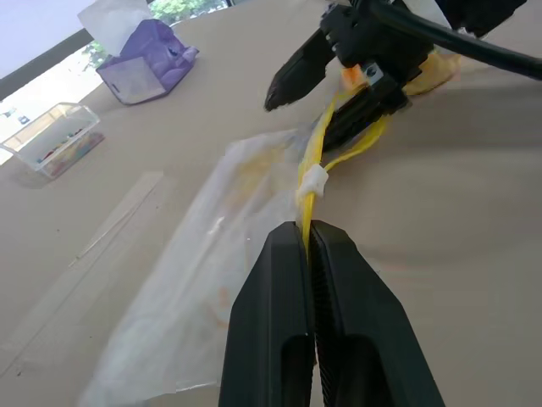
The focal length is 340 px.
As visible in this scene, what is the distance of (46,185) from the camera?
1.243 feet

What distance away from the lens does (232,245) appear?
20.8cm

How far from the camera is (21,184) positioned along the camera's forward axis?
40.7 centimetres

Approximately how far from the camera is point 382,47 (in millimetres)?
178

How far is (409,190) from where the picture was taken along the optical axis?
191 millimetres

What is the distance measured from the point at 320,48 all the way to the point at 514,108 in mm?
126

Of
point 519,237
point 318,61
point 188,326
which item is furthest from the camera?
point 318,61

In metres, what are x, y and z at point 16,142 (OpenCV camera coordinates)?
(-0.317, -0.079, 0.409)

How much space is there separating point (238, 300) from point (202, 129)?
28.5 centimetres

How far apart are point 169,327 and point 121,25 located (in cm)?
40.7

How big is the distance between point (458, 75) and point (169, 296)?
25.5 cm

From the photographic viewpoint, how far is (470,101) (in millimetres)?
223

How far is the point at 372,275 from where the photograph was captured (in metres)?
0.070

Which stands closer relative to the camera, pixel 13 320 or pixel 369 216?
pixel 369 216

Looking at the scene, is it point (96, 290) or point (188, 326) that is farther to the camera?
point (96, 290)

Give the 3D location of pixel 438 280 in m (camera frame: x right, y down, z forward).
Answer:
(0.075, 0.034, 0.151)

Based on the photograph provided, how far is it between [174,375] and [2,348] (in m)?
0.141

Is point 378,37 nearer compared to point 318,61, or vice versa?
point 378,37

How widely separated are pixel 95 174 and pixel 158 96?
14.3 cm

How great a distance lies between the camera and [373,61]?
0.184m

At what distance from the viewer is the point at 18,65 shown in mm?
633

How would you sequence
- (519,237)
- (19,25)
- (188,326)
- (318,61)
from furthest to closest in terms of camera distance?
(19,25)
(318,61)
(188,326)
(519,237)

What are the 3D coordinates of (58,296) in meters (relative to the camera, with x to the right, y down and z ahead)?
(-0.152, 0.065, 0.234)
